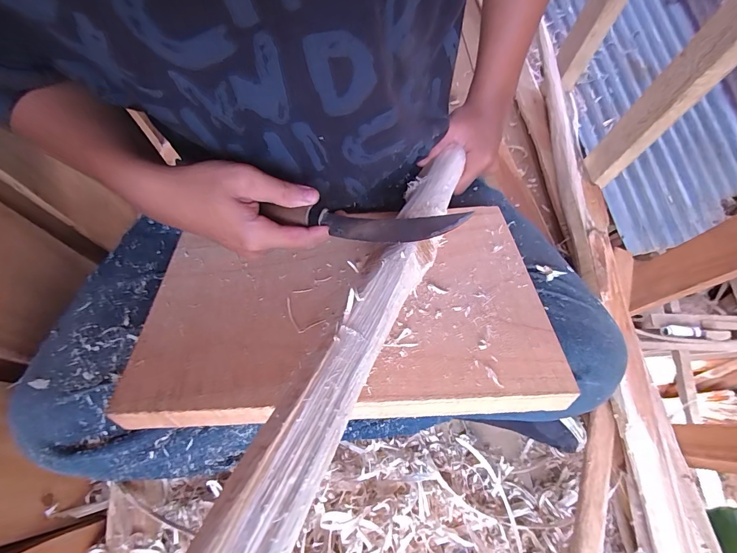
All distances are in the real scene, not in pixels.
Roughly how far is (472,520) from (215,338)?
1.198 feet

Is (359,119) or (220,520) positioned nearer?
(220,520)

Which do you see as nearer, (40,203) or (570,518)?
(40,203)

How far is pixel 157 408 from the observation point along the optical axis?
0.255m

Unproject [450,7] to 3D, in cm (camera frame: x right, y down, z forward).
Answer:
(5.7, -18.8, 25.7)

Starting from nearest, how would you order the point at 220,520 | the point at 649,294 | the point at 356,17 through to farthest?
the point at 220,520 < the point at 356,17 < the point at 649,294

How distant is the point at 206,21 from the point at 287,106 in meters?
0.066

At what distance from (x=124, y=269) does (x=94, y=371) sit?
4.00 inches

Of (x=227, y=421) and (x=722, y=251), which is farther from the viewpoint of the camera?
(x=722, y=251)

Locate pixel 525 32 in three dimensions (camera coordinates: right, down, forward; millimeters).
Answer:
(159, -246, 371)

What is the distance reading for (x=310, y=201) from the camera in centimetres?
28.6

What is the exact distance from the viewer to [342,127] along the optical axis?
279 mm

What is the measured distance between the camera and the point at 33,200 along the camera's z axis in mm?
370

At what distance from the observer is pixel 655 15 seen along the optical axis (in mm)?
1661

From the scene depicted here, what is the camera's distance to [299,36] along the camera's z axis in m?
0.214

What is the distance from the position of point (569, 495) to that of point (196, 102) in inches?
22.47

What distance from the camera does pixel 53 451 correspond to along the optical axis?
0.915 ft

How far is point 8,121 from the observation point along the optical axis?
0.297 m

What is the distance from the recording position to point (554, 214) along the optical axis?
0.599m

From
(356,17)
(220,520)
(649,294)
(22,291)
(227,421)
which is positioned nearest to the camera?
(220,520)

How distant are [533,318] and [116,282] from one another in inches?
14.67

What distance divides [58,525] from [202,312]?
0.904 ft

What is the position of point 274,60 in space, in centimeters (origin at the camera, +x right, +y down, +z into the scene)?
(-5.8, -13.3, 22.7)
